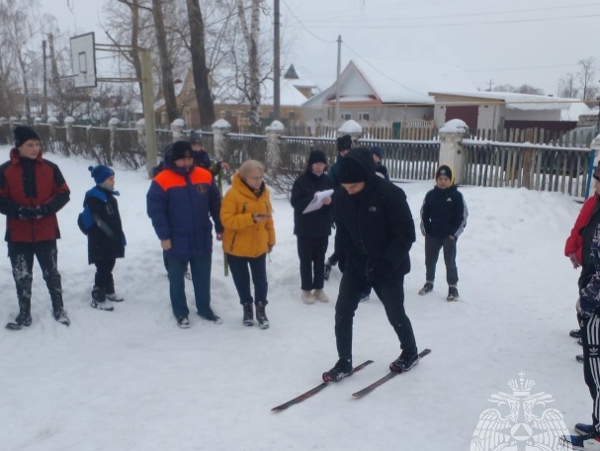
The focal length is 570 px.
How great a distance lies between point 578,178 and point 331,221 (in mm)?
7056

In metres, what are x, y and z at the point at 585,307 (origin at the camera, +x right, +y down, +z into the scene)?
(1.53, 0.44, 3.09)

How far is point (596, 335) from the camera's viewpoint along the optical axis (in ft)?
10.3

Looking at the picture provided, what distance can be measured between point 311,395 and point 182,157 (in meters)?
2.46

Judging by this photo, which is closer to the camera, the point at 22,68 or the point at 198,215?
the point at 198,215

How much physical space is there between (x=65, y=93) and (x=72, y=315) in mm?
34728

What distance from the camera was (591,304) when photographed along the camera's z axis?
3.07m

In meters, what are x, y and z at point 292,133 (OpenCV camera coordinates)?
(-0.22, -2.49, 15.41)

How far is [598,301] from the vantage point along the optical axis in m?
3.03

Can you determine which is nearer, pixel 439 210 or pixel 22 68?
pixel 439 210

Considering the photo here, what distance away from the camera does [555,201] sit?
415 inches

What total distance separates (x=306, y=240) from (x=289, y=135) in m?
8.94

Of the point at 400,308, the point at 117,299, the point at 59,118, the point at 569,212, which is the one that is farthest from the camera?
the point at 59,118

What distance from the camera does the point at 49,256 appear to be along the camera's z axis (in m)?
5.14

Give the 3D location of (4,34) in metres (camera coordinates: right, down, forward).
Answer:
(-24.27, -15.70, 46.28)

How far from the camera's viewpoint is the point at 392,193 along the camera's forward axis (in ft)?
12.8

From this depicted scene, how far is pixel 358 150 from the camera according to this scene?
12.7ft

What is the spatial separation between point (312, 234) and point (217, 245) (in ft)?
5.89

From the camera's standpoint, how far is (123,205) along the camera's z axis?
1042 centimetres

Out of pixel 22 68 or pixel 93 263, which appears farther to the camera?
pixel 22 68

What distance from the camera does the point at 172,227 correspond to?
5199 mm

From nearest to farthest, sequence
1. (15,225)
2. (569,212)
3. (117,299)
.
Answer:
(15,225)
(117,299)
(569,212)

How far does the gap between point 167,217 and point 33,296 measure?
1778 mm
